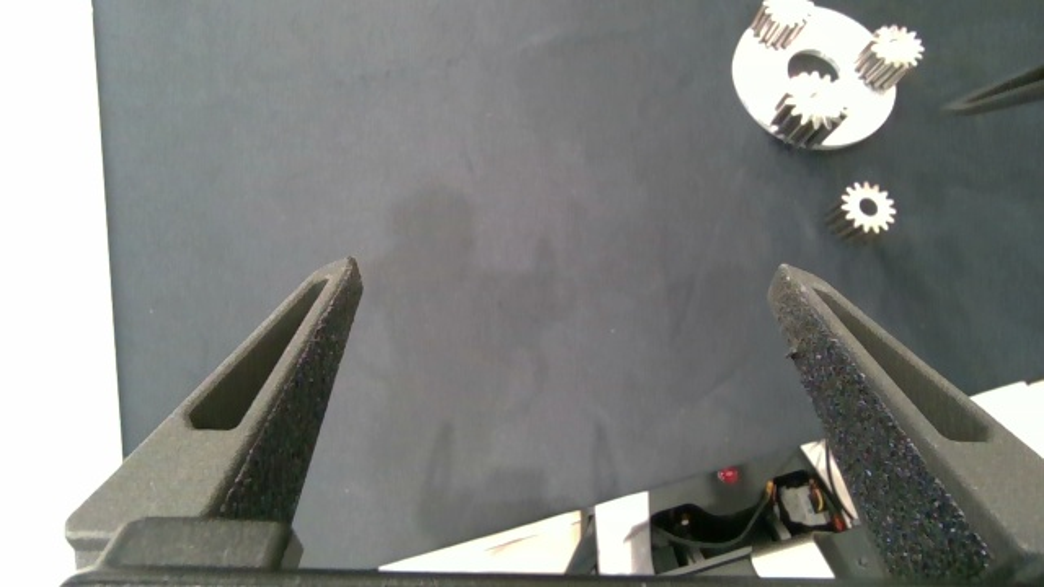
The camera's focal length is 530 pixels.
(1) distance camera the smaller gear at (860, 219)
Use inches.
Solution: Close to 15.6 in.
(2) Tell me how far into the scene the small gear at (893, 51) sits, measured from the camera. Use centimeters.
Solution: Roughly 42.6 cm from the viewpoint.
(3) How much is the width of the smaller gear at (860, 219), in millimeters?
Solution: About 39 mm.
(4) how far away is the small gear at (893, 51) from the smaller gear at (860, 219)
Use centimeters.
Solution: I get 15.1 cm.
